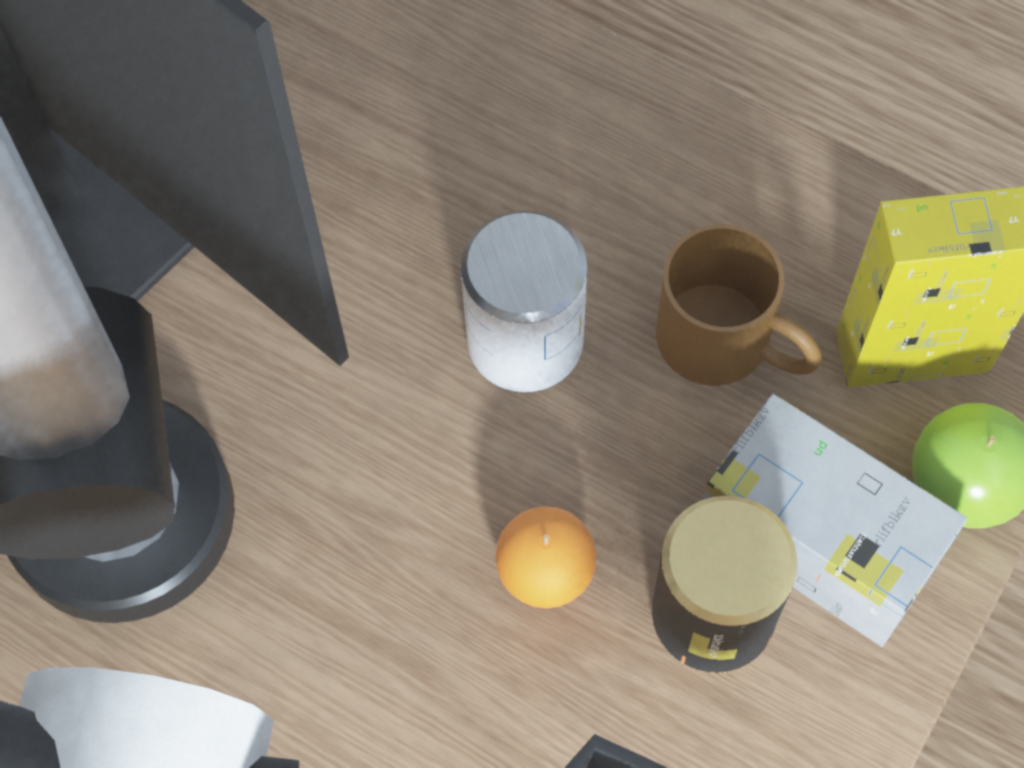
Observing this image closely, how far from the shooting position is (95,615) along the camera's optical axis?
107.8cm

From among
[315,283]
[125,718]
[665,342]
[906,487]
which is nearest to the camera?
[125,718]

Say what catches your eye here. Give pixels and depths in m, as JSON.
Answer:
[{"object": "box", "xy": [935, 288], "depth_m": 1.027}]

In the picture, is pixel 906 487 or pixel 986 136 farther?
pixel 986 136

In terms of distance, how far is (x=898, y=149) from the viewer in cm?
207.6

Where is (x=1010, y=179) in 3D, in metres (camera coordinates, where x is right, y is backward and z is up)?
(0.564, -2.058, 0.231)

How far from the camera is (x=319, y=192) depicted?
1211mm

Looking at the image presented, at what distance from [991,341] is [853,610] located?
0.19 metres

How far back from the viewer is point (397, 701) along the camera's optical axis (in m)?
1.07

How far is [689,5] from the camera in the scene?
2159 millimetres

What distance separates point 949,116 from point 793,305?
1.01m

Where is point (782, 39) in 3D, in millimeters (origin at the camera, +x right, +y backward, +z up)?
(318, -2138, 405)

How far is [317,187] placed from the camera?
3.979 ft

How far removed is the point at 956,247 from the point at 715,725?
30.9 centimetres

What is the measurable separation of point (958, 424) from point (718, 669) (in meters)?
0.20

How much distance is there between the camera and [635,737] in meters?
1.06

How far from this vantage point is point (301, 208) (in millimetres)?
891

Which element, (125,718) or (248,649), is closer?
(125,718)
